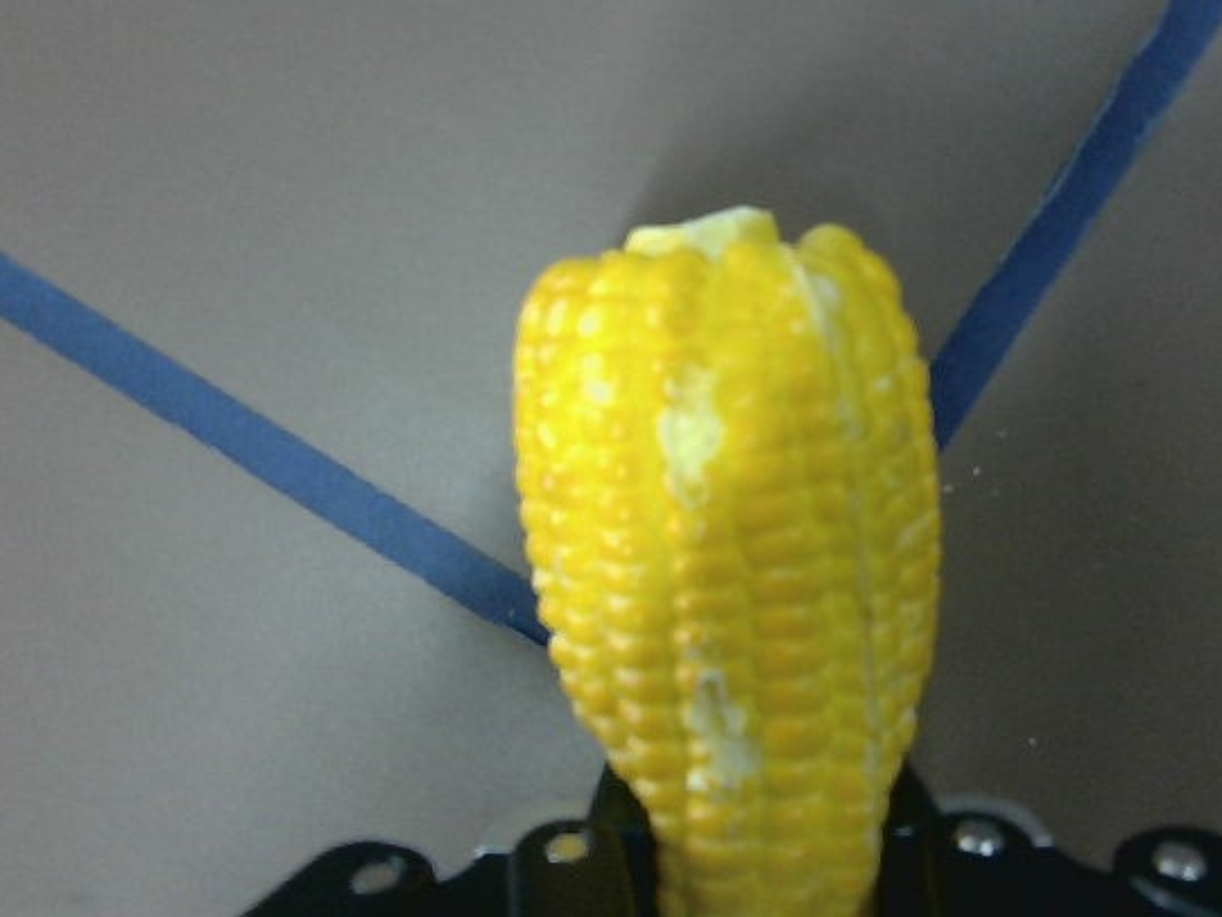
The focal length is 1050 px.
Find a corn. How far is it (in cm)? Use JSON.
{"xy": [729, 463], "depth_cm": 10.6}
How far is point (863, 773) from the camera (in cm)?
11.3
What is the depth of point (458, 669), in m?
0.189
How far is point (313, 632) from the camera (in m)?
0.189
